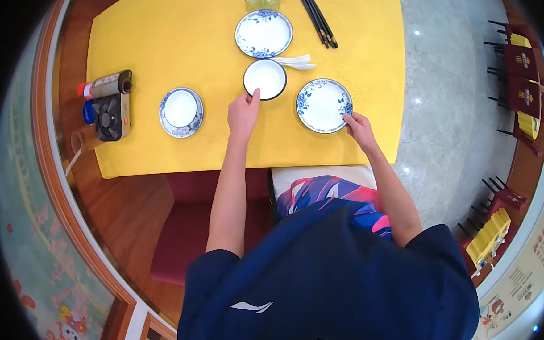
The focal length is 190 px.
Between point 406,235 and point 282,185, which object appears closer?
point 406,235

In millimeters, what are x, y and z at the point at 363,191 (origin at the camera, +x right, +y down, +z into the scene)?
(259, 59, 491)

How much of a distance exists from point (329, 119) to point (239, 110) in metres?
0.258

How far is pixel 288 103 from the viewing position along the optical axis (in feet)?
1.786

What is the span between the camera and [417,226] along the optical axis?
1.021 ft

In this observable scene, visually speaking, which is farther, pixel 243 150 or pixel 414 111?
pixel 414 111

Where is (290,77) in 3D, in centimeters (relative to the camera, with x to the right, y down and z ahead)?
(5.3, -27.8, 52.0)

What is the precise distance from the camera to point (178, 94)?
0.476m

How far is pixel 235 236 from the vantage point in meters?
0.369

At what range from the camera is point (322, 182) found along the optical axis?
502mm

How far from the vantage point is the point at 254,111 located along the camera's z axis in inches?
17.87

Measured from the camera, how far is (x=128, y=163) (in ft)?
1.979

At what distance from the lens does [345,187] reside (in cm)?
49.1

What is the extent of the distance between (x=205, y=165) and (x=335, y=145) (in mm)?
442

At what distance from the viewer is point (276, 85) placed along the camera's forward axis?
46.2cm

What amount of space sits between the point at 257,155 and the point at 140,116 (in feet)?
1.499

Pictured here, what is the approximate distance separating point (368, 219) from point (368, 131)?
0.807ft

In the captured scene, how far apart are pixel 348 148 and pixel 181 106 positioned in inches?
21.64

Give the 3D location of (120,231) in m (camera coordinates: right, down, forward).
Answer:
(-0.804, 0.305, 0.719)

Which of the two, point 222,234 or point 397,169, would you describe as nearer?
point 222,234

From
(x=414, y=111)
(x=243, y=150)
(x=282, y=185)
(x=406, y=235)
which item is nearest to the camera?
(x=406, y=235)

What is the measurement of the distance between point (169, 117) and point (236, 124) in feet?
0.807

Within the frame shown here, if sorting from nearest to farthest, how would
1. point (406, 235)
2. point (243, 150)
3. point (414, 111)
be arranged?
1. point (406, 235)
2. point (243, 150)
3. point (414, 111)
